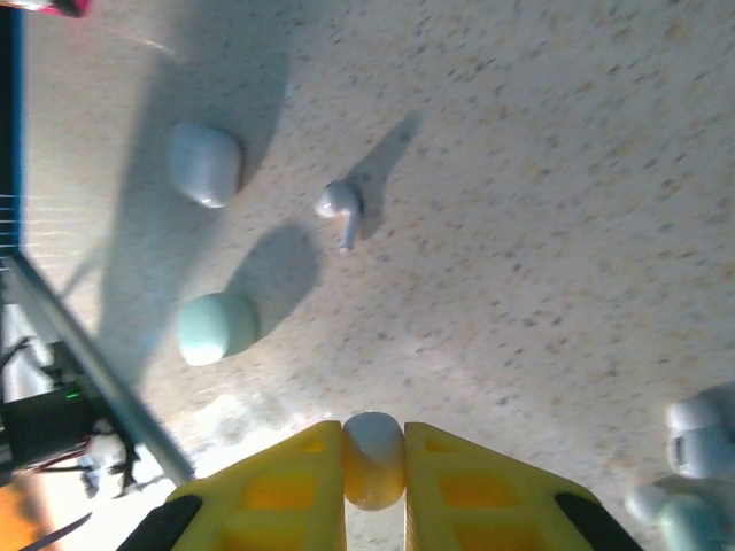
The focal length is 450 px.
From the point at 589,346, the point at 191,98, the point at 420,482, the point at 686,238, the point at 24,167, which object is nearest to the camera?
the point at 420,482

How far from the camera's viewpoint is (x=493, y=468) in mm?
70

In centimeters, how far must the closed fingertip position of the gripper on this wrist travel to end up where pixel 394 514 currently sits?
15.1

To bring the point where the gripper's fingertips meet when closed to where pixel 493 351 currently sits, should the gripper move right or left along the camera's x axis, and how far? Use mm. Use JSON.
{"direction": "right", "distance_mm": 48}

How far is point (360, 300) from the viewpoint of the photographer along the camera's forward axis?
0.721ft

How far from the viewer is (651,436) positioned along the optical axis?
0.14 m

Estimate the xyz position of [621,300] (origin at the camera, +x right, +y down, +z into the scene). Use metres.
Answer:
(0.083, 0.007, 0.147)

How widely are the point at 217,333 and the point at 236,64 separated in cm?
15.7

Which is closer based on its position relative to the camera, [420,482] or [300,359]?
[420,482]

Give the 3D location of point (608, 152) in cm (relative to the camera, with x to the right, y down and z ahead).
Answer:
(7.8, -4.2, 14.5)

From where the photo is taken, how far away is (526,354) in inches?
6.68

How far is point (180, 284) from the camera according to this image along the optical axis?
0.33m

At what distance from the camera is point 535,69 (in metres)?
0.16

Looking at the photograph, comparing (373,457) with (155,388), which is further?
(155,388)

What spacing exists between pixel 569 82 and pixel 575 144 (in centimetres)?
2.1

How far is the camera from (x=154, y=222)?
13.62 inches

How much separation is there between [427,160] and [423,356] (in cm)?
8.5

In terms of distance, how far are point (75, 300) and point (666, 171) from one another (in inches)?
20.92

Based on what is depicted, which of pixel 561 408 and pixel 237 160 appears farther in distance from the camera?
pixel 237 160

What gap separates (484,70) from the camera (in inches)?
6.64

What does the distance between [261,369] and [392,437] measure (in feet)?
0.67

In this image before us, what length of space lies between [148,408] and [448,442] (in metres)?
0.38

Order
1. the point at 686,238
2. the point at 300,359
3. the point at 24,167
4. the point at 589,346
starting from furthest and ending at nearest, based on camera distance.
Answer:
the point at 24,167
the point at 300,359
the point at 589,346
the point at 686,238

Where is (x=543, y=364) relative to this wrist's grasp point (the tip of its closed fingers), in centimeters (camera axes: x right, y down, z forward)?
(6.3, -0.3, 7.3)

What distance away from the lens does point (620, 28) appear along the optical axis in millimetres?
139

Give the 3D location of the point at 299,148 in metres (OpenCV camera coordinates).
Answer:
(-0.037, -0.069, 0.236)

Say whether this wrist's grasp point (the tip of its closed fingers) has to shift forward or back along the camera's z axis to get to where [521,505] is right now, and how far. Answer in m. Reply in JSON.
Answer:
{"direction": "back", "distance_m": 0.032}
